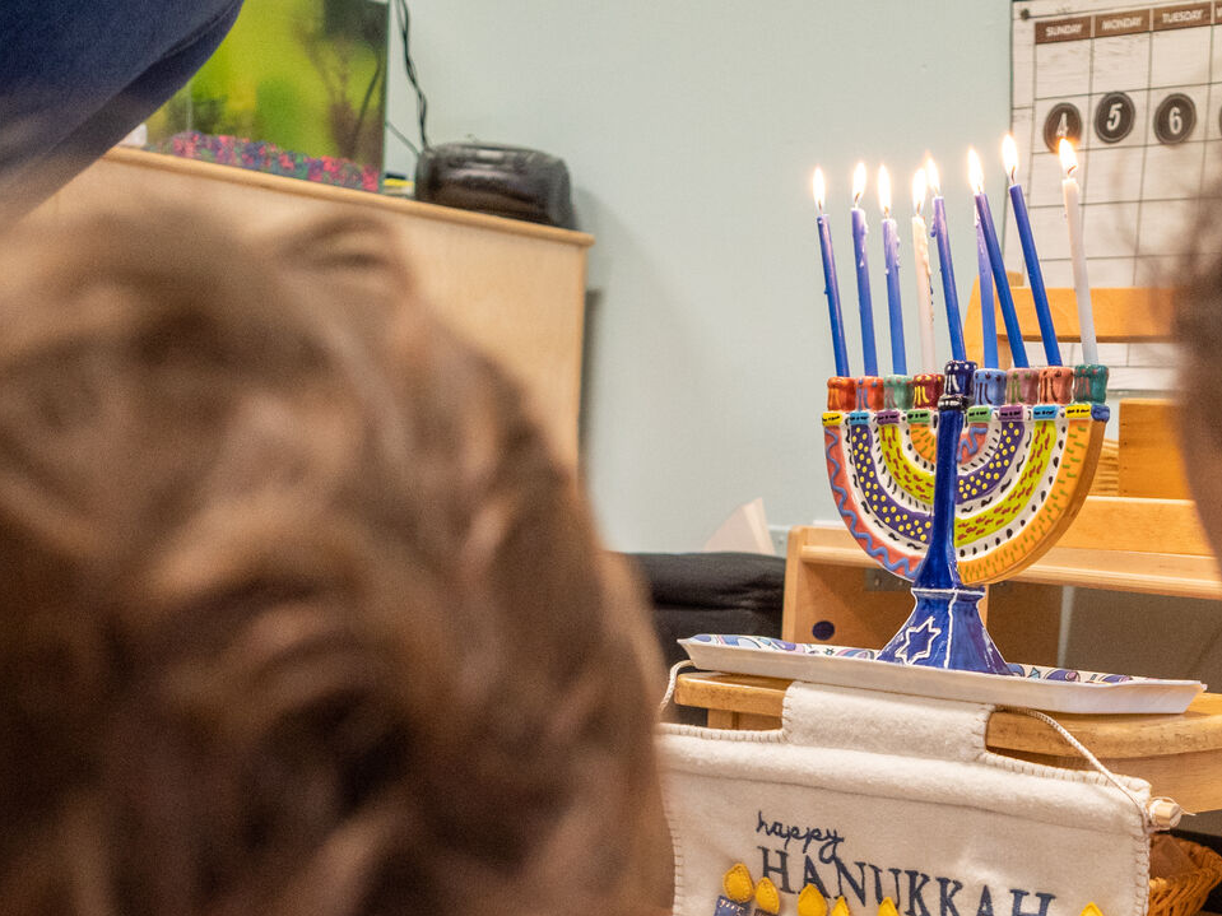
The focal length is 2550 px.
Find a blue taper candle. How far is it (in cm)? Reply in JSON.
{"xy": [1031, 257], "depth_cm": 118.0}
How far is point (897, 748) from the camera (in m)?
1.18
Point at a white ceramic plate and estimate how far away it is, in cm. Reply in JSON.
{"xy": [943, 682], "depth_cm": 116.3}
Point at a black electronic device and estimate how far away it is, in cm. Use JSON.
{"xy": [497, 182], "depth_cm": 198.5}
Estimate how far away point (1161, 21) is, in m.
1.72
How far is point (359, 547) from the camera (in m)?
0.55
